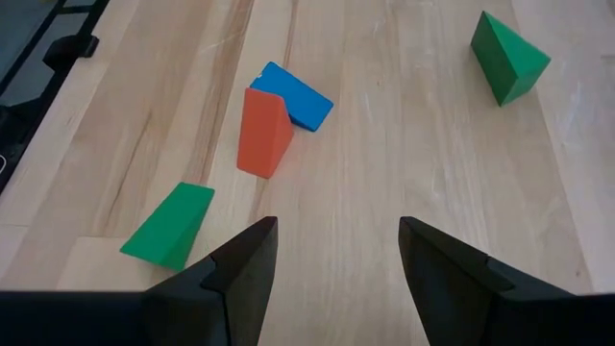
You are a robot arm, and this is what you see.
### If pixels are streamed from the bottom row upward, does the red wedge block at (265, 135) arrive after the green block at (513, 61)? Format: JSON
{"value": "no"}

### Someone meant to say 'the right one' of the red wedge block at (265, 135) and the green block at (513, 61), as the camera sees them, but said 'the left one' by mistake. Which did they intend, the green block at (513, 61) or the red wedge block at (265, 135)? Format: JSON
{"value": "the green block"}

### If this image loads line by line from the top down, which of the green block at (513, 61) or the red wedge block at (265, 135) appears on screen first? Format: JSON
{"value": "the green block"}

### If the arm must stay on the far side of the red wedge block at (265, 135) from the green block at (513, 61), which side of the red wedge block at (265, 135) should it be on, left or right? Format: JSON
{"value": "left"}

